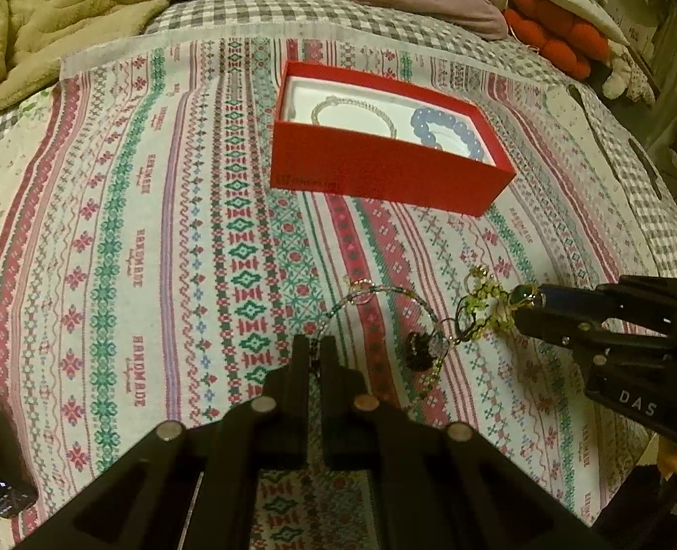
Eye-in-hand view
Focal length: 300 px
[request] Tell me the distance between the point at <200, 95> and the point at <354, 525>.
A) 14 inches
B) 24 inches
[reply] A)
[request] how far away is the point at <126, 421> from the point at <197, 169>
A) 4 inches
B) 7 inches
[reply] B)
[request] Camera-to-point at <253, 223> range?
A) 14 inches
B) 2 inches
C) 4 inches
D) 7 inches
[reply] D)
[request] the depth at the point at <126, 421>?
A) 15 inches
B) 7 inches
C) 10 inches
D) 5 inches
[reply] D)
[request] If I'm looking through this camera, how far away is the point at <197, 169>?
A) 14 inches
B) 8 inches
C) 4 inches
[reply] B)
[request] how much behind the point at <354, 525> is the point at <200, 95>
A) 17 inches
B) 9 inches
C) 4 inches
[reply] C)
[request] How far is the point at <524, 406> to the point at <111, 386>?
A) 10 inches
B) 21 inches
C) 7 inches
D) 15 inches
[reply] A)
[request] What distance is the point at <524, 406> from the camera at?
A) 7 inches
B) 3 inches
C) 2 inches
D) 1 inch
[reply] A)
